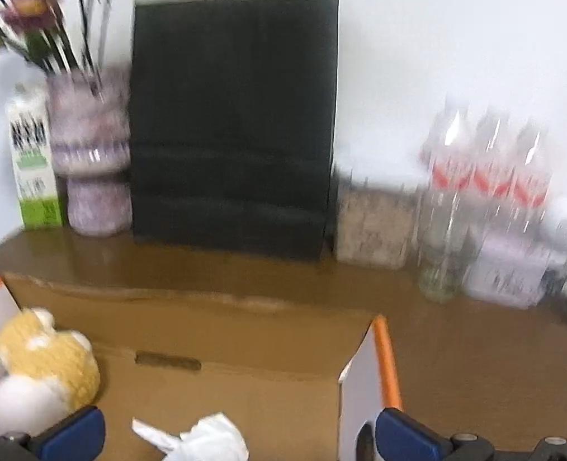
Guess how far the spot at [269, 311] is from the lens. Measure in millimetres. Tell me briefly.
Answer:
The distance from the camera to the spot at [269, 311] is 305 millimetres.
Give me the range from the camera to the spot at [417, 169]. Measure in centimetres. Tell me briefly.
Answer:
The spot at [417, 169] is at a depth of 52.1 centimetres.
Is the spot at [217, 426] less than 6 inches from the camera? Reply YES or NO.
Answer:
NO
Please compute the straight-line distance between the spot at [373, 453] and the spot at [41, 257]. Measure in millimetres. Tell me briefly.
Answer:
The spot at [41, 257] lies at a distance from the spot at [373, 453] of about 497 millimetres.
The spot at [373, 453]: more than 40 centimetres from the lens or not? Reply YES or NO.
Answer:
NO
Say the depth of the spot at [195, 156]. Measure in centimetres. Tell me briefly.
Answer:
Relative to the camera, the spot at [195, 156] sits at a depth of 50.5 centimetres.
